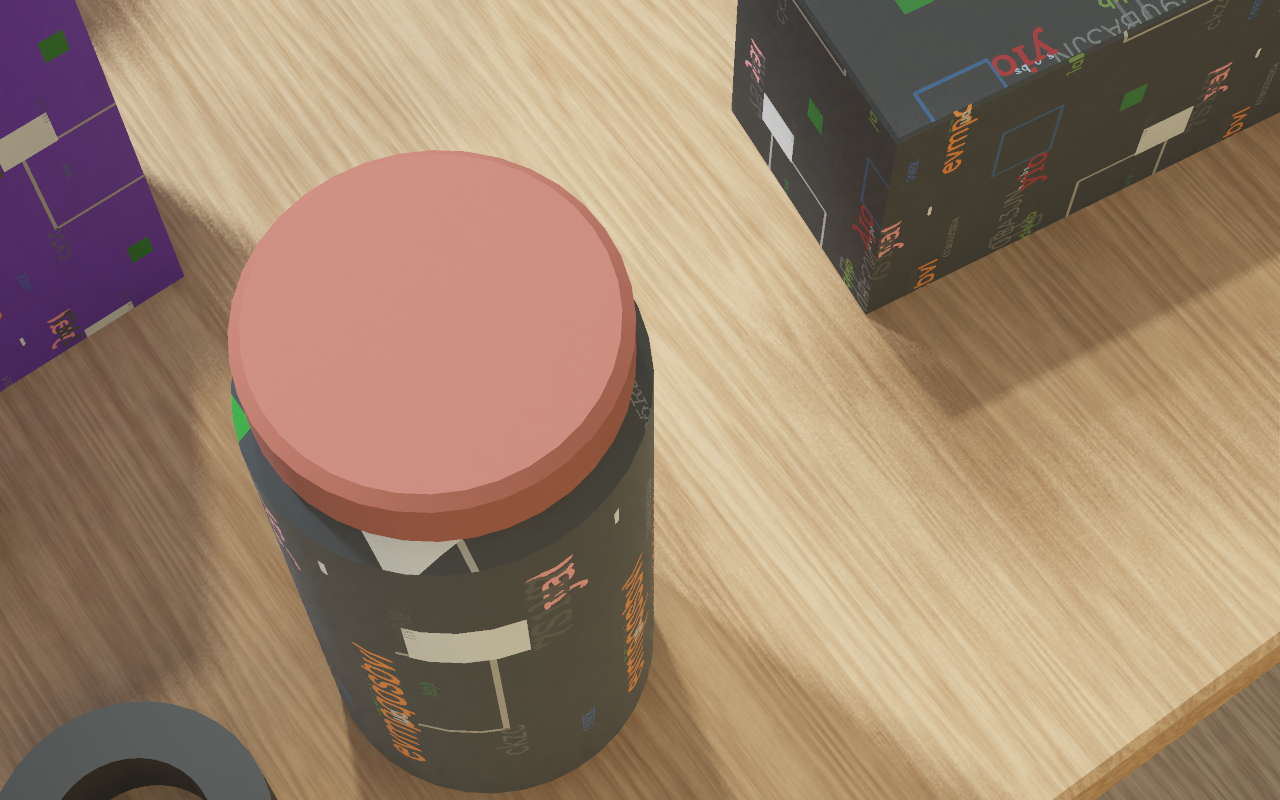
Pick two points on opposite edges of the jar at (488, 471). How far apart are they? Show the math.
Physical size ≈ 6.3 cm
Opposite edges: (249, 471), (653, 471)
Apparent size = 653 − 249 = 404 px
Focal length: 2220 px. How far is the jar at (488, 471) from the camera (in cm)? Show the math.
Depth = focal length × physical size / apparent size = 2220 × 6.3 / 404 = 34.6 cm
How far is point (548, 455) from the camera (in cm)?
31.6
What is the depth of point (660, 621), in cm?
45.8
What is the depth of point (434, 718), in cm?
39.5
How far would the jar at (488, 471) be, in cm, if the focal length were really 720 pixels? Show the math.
Depth = focal length × physical size / apparent size = 720 × 6.3 / 404 = 11.2 cm
